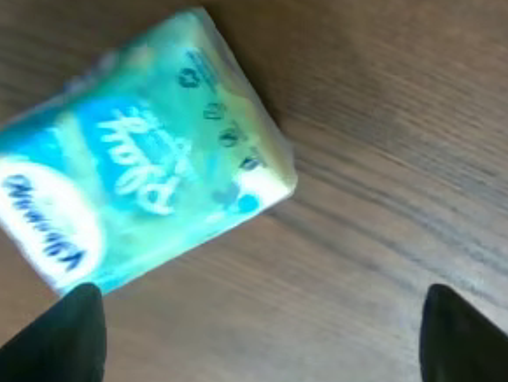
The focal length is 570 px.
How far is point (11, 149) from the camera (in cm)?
14.0
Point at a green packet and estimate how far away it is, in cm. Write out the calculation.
Pixel: (144, 162)
Opposite edges: (14, 239), (252, 91)
Size in the image = √((252 − 14)² + (239 − 91)²) = 280 px
Real size ≈ 7.3 cm
Distance from the camera = focal length × real size / size in the image = 570 × 7.3 / 280 = 14.9 cm
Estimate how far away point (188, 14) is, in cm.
13.7
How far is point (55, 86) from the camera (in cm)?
16.5
